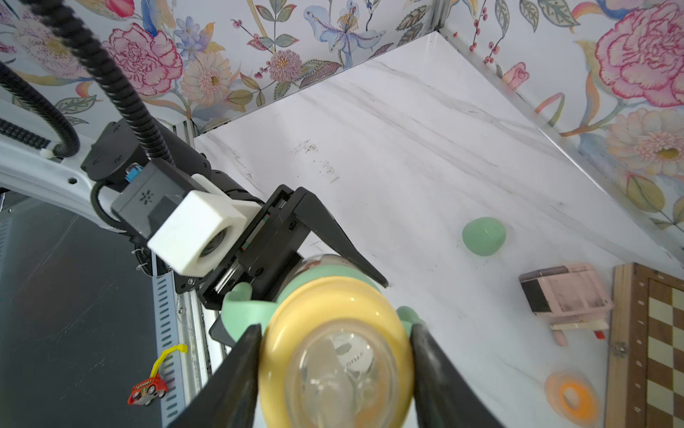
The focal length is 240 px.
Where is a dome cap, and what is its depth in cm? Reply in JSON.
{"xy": [482, 235], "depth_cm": 38.6}
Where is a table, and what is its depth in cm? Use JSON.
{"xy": [407, 148], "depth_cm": 51.8}
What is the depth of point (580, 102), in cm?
45.1
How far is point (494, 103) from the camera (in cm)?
53.6
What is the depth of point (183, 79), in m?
0.563
